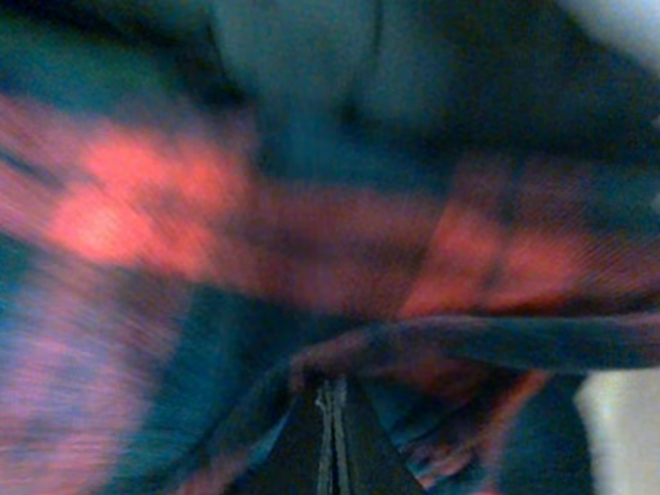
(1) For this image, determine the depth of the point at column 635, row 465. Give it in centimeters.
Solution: 12.2
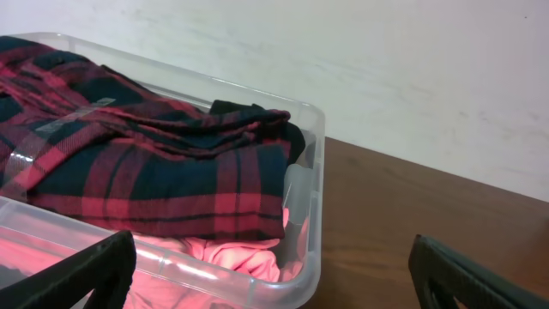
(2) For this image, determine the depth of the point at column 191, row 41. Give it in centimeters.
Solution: 58.2
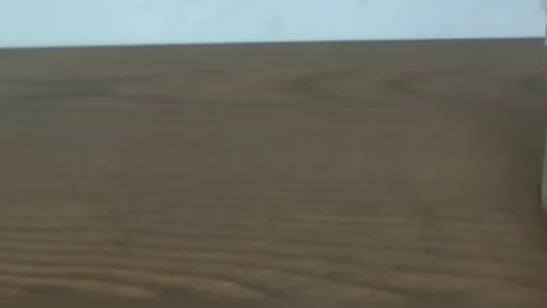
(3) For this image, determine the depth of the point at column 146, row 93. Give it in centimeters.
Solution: 53.3
